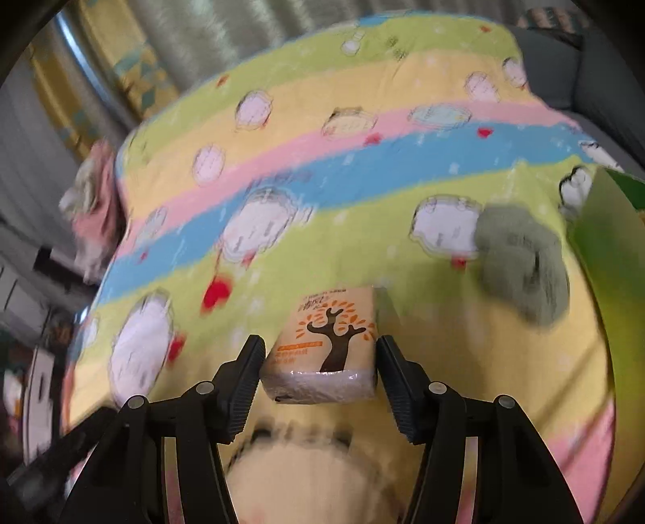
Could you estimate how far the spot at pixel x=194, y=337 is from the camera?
21.4 cm
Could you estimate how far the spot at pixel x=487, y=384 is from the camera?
11.2 cm
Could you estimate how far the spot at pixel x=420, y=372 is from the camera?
8.3 cm
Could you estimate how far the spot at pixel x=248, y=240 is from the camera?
26.4 cm
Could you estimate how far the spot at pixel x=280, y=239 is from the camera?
24.4 cm
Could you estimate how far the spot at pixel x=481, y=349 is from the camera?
12.5 cm
